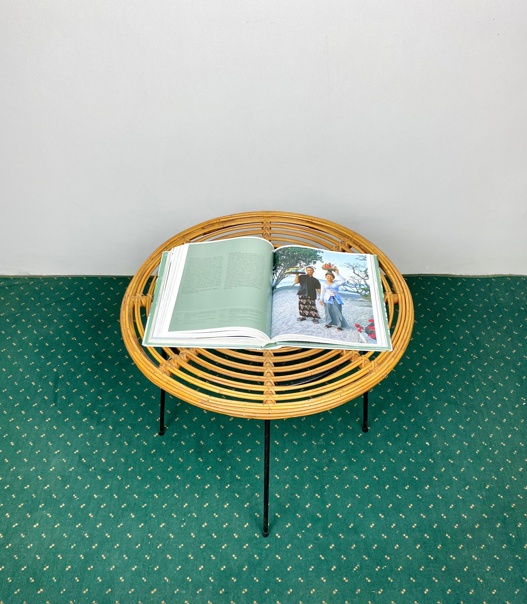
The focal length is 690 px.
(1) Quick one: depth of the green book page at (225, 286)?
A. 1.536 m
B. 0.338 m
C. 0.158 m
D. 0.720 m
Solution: A
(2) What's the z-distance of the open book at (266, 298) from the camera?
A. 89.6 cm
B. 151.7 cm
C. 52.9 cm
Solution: B
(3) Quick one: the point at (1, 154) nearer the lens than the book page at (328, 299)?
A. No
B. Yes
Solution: A
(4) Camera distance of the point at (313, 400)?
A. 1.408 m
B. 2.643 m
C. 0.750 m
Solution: A
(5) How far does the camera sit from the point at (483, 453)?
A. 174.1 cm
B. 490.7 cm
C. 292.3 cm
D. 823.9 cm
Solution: A
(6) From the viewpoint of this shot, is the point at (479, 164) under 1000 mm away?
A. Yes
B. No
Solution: B
